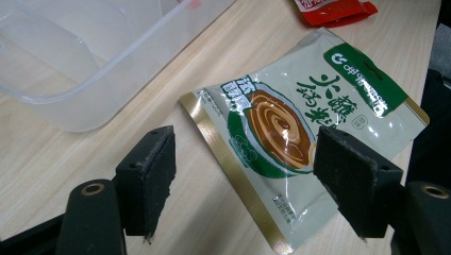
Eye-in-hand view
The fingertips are 47mm off the work surface.
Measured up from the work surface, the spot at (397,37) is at 0mm.
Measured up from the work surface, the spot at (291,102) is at 16mm.
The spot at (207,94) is 15mm above the work surface.
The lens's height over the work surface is 149mm.
